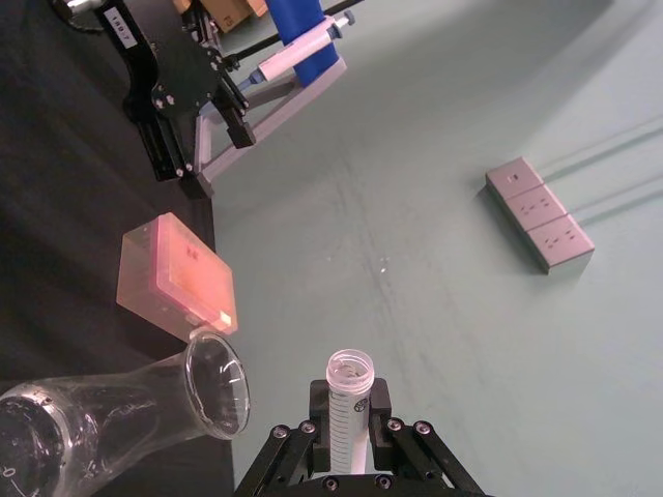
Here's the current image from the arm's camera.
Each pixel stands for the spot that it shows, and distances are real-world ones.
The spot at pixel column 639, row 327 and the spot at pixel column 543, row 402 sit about 20.7 cm from each other.
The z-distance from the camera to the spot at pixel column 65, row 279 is 30.9 cm.
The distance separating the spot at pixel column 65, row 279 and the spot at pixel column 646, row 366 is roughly 80.0 cm.
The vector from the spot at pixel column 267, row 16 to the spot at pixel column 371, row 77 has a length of 64.1 cm.
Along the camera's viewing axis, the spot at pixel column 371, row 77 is 123.8 cm out.
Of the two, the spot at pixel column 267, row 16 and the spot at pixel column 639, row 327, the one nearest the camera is the spot at pixel column 639, row 327.
